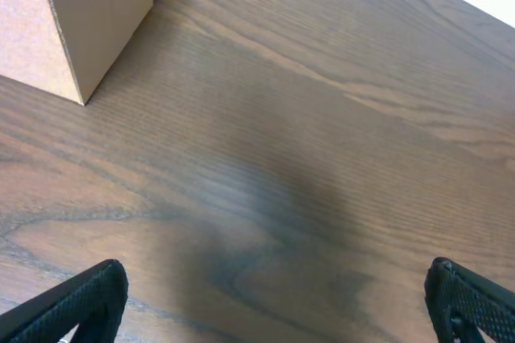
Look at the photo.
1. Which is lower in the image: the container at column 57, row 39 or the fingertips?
the fingertips
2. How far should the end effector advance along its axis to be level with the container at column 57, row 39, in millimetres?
124 millimetres
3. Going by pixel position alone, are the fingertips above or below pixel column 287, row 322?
above
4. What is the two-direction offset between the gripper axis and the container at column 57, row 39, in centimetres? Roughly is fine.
13 centimetres to the left, then 7 centimetres up
